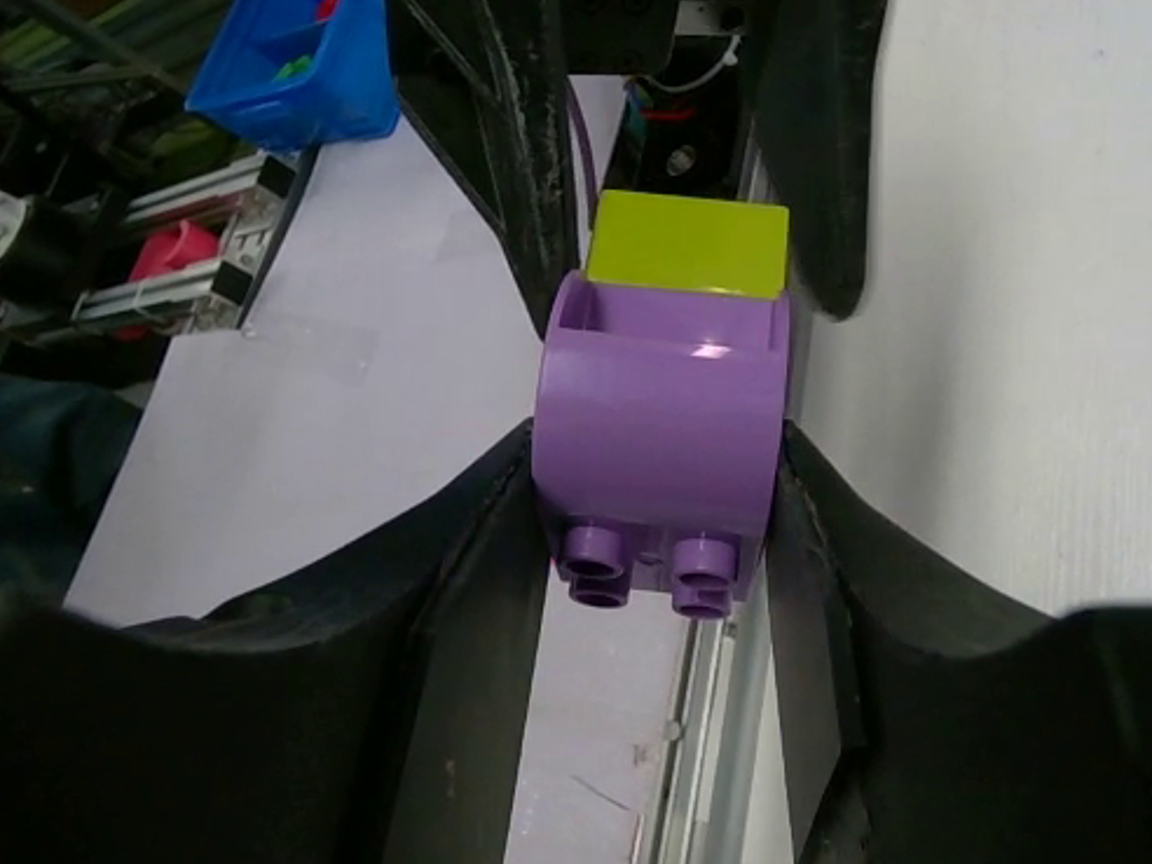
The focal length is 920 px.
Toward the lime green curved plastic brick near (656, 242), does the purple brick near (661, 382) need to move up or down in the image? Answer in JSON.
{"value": "up"}
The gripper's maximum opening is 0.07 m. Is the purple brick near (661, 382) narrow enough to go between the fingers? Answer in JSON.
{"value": true}
